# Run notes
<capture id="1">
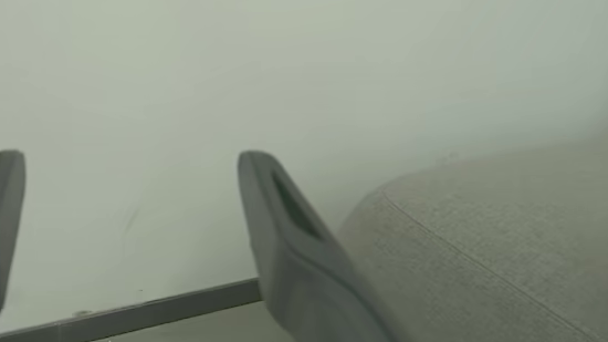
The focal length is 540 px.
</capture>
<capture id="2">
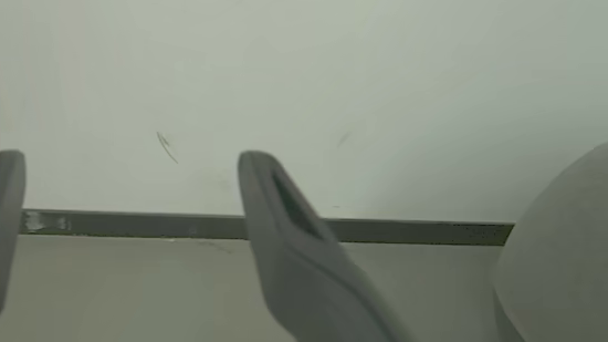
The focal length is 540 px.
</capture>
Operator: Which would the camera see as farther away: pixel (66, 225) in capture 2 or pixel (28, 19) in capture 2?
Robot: pixel (66, 225) in capture 2
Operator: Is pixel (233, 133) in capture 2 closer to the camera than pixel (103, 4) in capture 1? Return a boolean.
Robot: false
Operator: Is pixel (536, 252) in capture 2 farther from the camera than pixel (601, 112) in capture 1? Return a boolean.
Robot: false
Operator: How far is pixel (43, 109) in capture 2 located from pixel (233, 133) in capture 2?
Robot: 29.0cm
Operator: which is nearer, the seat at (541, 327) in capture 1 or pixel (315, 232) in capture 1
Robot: pixel (315, 232) in capture 1
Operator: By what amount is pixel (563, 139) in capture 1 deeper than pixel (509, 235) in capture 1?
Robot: 66.4cm
